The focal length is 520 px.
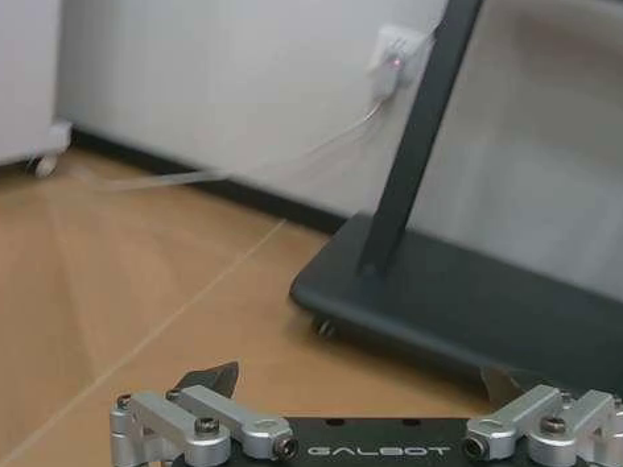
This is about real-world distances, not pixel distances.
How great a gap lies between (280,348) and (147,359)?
0.565ft

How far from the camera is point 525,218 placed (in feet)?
3.29

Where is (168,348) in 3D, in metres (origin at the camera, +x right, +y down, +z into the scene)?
(-0.174, 0.141, 0.631)

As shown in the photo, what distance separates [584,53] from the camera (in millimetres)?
900

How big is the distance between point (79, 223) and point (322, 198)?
47.0cm

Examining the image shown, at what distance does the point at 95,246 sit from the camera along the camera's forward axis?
2.723ft

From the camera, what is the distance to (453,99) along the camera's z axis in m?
0.97

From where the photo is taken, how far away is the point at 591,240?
98.1 cm

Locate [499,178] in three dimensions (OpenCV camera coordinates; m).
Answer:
(0.368, -0.107, 0.997)

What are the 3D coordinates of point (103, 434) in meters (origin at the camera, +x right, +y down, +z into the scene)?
(-0.190, 0.185, 0.473)

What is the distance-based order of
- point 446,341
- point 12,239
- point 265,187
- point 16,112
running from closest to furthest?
point 446,341, point 12,239, point 16,112, point 265,187

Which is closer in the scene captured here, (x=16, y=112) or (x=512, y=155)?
(x=16, y=112)

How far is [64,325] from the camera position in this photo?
624 mm

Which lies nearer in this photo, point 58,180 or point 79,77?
point 58,180

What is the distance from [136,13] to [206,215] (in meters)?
0.45

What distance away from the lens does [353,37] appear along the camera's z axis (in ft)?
3.27

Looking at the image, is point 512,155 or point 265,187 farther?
point 265,187

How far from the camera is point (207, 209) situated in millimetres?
1088

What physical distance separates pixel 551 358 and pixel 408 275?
0.24 m

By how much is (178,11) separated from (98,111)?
298mm

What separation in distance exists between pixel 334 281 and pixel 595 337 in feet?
1.36

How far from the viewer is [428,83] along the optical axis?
71.9cm

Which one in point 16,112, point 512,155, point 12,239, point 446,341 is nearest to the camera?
point 446,341
